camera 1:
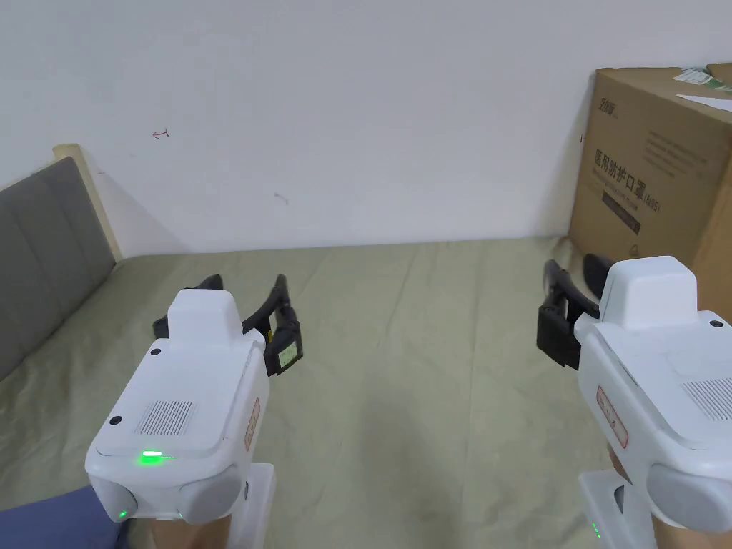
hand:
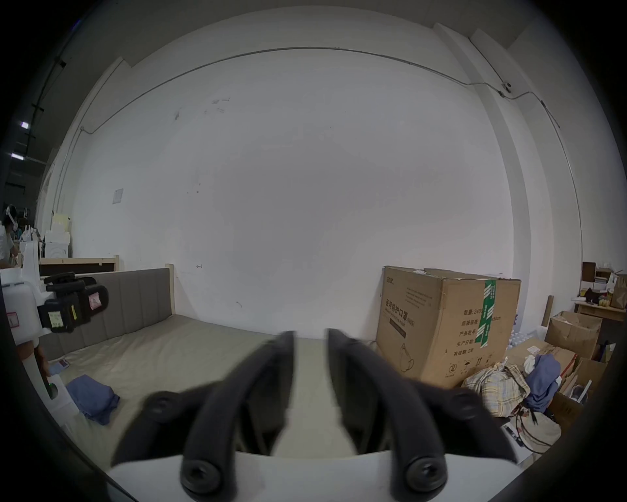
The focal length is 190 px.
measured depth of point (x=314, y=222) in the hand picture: 46 inches
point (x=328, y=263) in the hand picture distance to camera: 46 inches
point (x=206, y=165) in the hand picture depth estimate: 48 inches
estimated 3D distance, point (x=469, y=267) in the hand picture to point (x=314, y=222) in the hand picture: 50 inches
